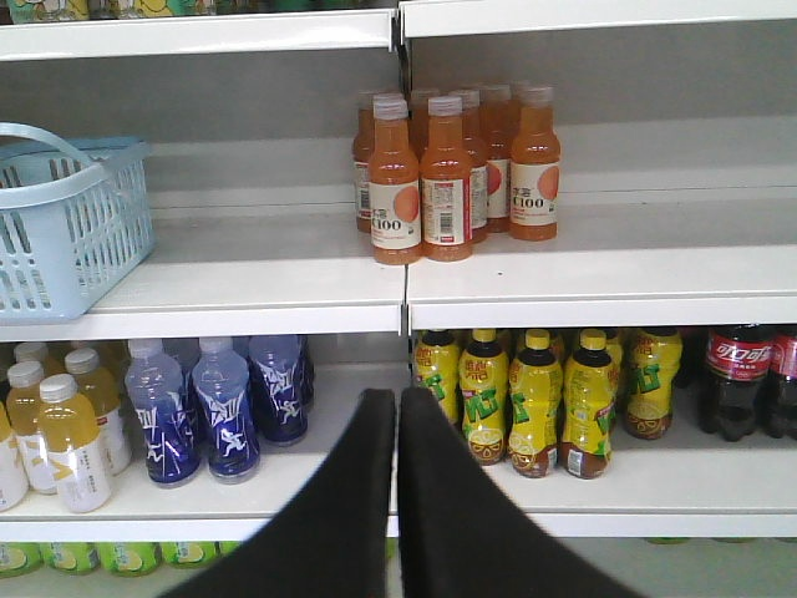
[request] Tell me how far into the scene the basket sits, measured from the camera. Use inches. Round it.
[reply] 26 inches
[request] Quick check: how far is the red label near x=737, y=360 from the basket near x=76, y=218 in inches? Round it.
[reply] 33 inches
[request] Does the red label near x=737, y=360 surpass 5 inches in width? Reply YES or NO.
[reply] NO
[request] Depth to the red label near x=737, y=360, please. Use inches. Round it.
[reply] 34 inches
